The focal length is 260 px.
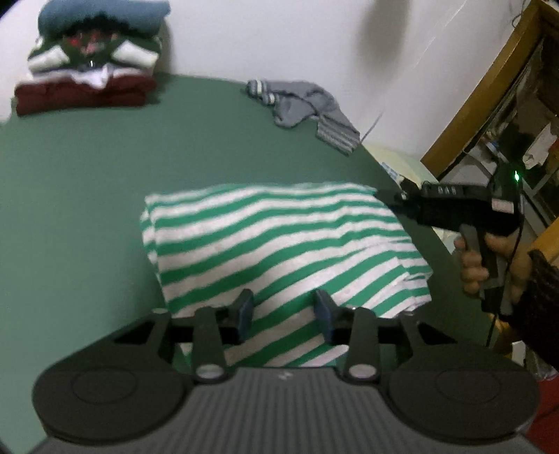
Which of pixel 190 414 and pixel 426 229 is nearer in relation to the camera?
pixel 190 414

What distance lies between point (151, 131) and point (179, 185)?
126mm

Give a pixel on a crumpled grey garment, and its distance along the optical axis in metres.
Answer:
(304, 108), 0.525 metres

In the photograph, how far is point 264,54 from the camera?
21.74 inches

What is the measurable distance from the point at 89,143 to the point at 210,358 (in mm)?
341

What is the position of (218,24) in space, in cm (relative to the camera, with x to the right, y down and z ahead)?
(-15.0, -47.7, 44.0)

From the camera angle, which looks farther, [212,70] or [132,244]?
[212,70]

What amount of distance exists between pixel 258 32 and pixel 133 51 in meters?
0.348

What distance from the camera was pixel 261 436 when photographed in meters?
0.038

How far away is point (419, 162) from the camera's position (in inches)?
49.05

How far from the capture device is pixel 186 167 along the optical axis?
30.3 centimetres

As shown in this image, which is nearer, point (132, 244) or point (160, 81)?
point (132, 244)

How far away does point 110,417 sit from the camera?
0.113ft

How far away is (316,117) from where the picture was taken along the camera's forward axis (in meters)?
0.591

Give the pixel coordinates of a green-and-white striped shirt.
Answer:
[280,241]

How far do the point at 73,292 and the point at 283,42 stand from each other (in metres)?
0.686

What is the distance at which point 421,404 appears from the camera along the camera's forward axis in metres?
0.043

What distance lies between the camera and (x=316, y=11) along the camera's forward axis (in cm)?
48.7

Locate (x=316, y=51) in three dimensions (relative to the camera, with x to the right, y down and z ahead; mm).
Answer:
(89, -507, 596)

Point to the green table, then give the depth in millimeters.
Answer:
(105, 168), 246 millimeters
